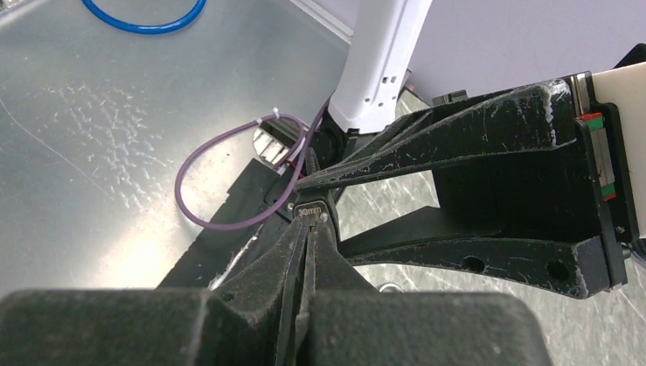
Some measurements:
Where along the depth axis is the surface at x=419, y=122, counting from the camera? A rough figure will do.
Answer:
188 mm.
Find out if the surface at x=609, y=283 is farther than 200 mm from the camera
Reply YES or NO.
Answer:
NO.
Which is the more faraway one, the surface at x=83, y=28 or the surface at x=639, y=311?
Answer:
The surface at x=639, y=311.
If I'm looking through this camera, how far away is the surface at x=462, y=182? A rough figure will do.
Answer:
176 mm.
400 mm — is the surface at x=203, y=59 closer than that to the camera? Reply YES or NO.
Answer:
NO.
